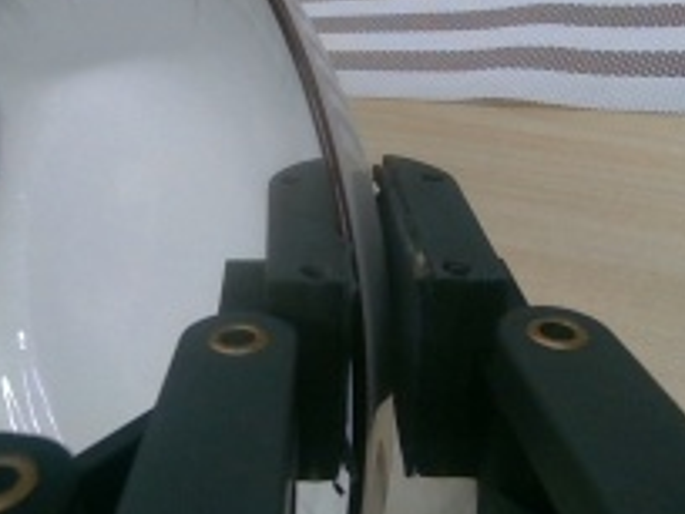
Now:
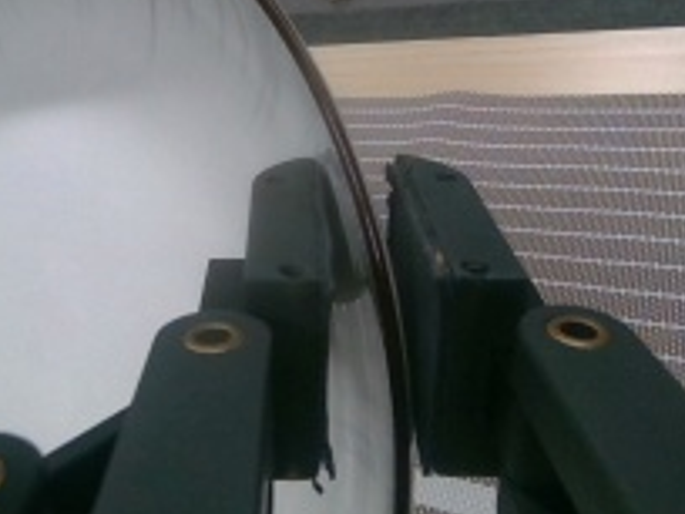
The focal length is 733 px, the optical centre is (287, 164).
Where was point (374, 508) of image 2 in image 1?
moved
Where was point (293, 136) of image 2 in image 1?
moved
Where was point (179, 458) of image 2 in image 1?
on the gripper
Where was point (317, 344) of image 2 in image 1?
on the gripper
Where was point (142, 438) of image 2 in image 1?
on the gripper
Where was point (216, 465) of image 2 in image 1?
on the gripper
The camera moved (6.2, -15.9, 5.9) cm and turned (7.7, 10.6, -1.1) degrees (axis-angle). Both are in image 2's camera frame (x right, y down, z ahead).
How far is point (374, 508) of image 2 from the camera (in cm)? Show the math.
Same point in image 1: it moved, so can't triangulate
Estimated depth ≈ 8.8 cm
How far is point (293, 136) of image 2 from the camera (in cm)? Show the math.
Same point in image 1: it moved, so can't triangulate
Estimated depth ≈ 11.4 cm
